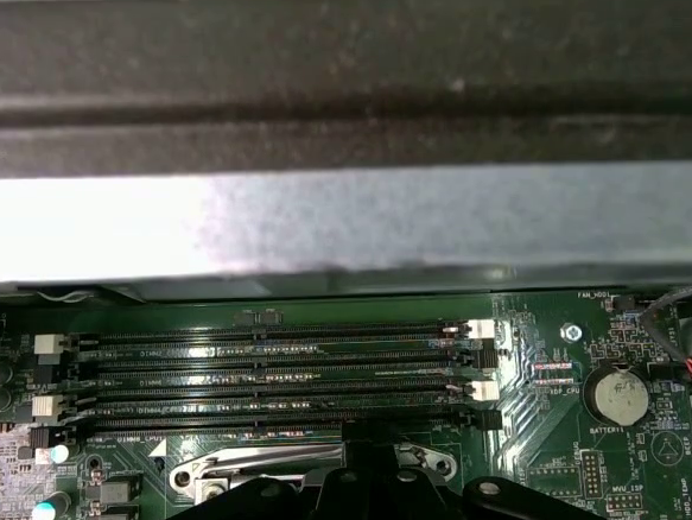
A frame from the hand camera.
How far do you reckon the surface at (311,444) is from the coin battery at pixel (619,394) (mm)? Roughly is fine. Format: JSON
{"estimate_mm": 114}
How far off is the surface at (169,423) from the surface at (581,69) (mm)? Roughly is fine. Format: JSON
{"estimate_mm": 174}
Is the coin battery at pixel (619,394) nearer to the point the photo was taken from than the surface at (581,69)? Format: JSON
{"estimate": false}
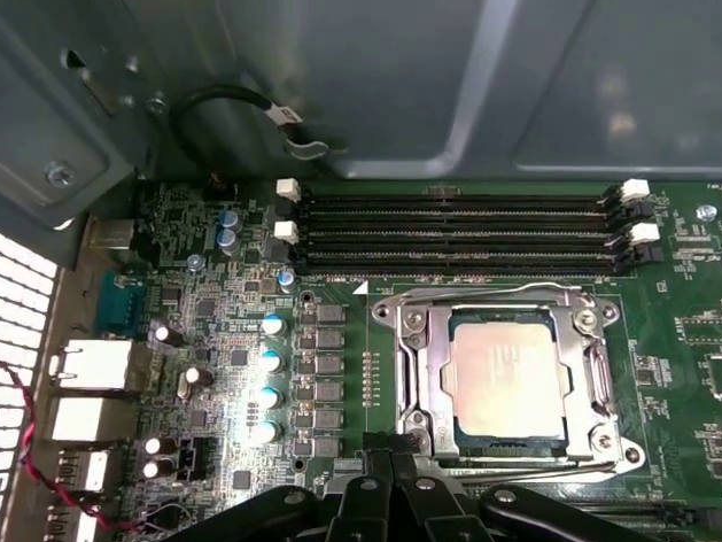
How far do you reckon the case wall at pixel (396,76) is from the cpu cover at pixel (599,387) (mm)? Roughly is fine. Format: JSON
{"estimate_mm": 139}
How far off is the surface at (634,102) from the surface at (495,435) (mm)? Roughly is fine. Format: JSON
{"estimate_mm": 132}
Is the surface at (580,354) nearer to the point the photo was taken from than the surface at (273,505)? Format: JSON
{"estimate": false}
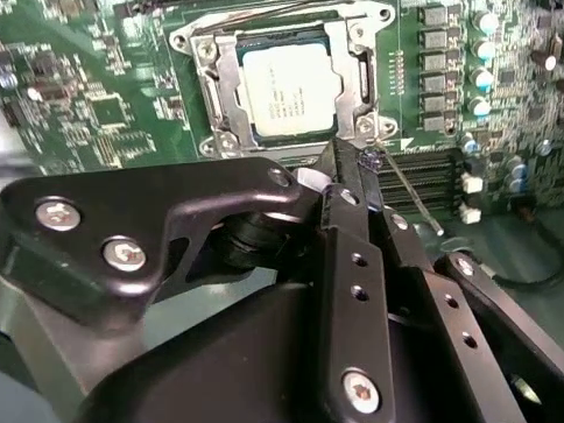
How far do you reckon the surface at (457,125) is from the thin metal locking lever at pixel (414,196) (mm)? Roughly is fine. Format: JSON
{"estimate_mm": 45}
How far off is the cpu cover at pixel (217,104) from the surface at (520,8) (mm)? Roughly is fine. Format: JSON
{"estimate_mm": 146}
Is the thin metal locking lever at pixel (414,196) nearer to the point the photo was taken from than the surface at (432,56)? Format: JSON
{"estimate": false}
